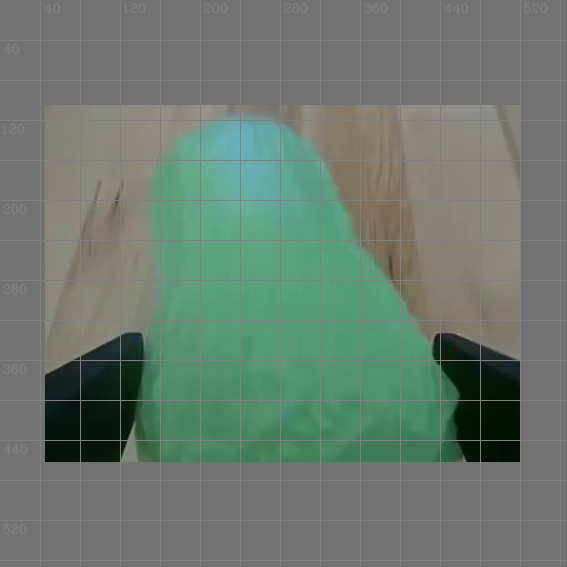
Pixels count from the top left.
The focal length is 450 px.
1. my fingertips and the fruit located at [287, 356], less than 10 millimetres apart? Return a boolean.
False
